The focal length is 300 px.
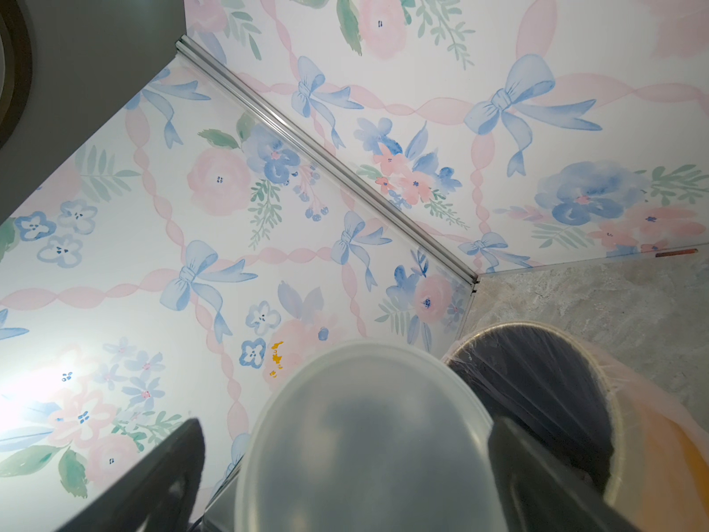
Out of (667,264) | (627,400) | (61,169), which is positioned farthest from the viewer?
(61,169)

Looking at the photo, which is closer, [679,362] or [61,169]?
[679,362]

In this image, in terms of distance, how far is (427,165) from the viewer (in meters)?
0.650

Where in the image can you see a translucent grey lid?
(360, 437)

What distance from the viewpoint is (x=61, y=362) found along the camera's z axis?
518 millimetres

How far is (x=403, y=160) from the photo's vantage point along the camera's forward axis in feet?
2.203

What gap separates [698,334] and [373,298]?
578 mm

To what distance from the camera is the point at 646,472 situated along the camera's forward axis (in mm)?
221

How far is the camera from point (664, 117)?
38.5 cm

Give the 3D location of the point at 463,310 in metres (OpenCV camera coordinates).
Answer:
(0.334, 0.127, 0.916)

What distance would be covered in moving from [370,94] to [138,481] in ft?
2.047

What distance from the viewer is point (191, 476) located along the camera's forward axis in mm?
86

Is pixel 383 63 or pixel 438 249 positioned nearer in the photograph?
pixel 383 63

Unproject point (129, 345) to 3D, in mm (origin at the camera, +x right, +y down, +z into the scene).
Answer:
(-425, 139, 560)

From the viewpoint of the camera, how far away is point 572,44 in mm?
372

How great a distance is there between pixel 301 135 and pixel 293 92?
0.102 metres

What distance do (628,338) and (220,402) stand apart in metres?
0.752

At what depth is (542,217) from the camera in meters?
0.611
